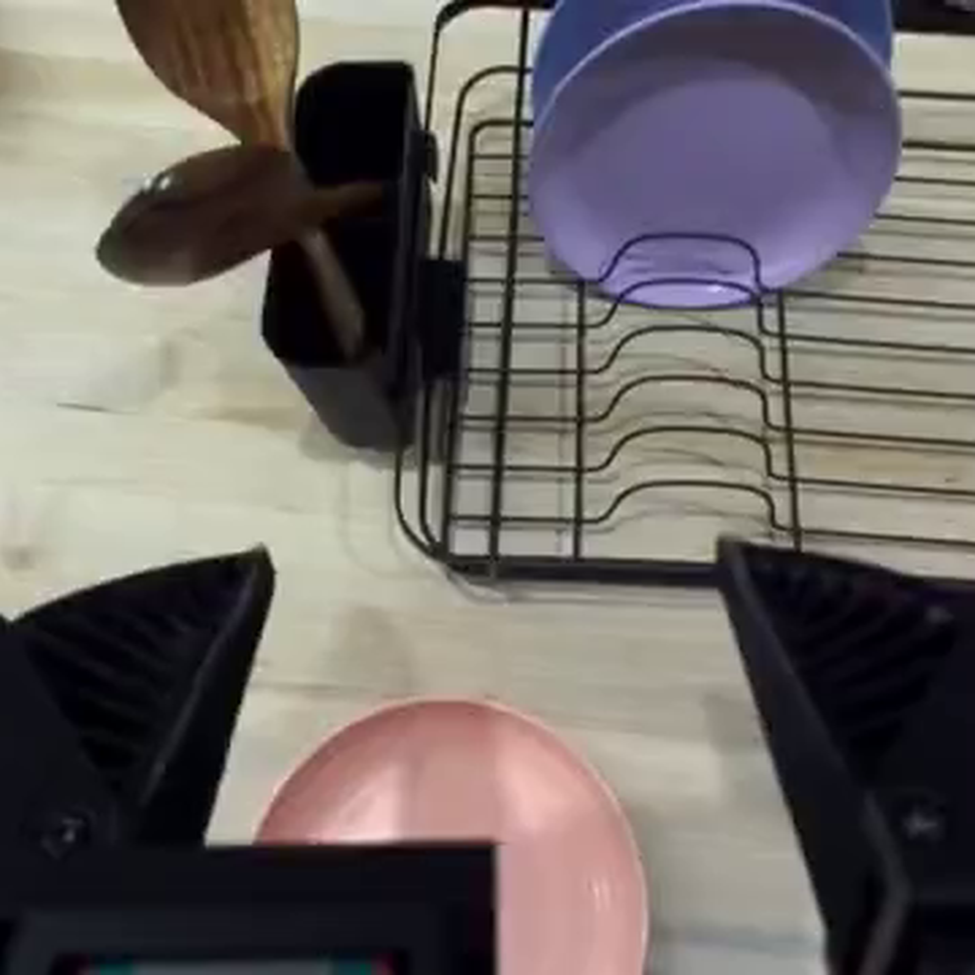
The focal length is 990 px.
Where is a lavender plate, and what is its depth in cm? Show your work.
Location: (719, 134)
Edges: (532, 154), (897, 154)
Apparent size = 897 - 532 = 365 px
Actual size ~ 17.1 cm
Distance from the camera = focal length * actual size / apparent size = 990 * 17.1 / 365 = 46.4 cm
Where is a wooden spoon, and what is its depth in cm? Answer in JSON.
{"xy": [231, 201], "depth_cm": 31.1}
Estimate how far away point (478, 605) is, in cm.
48.7
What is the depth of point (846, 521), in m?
0.503
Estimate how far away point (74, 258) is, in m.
0.553
